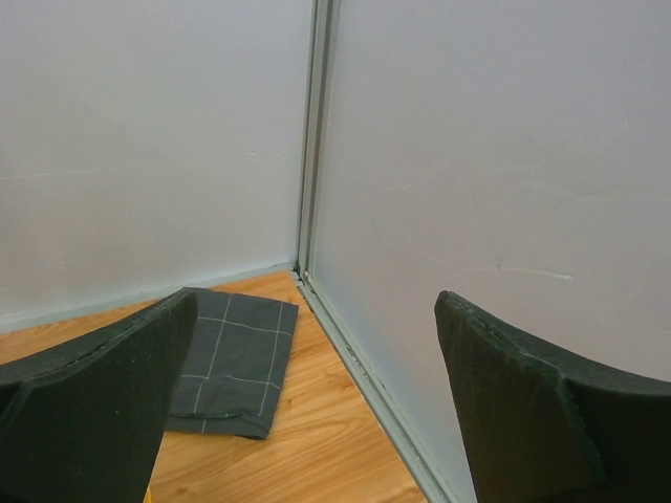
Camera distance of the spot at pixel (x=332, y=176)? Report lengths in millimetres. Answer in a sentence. Seen from the camera, the spot at pixel (x=332, y=176) lies at a depth of 682 mm.
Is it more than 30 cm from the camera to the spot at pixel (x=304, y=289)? Yes.
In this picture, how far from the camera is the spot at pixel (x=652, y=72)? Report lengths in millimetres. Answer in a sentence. The camera sees the spot at pixel (x=652, y=72) at a depth of 255 mm.
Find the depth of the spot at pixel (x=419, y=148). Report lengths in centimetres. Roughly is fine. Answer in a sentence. The camera sees the spot at pixel (x=419, y=148) at a depth of 47 cm.
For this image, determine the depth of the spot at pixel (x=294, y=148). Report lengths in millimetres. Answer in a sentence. The depth of the spot at pixel (x=294, y=148) is 703 mm.
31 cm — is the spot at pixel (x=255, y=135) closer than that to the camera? No.
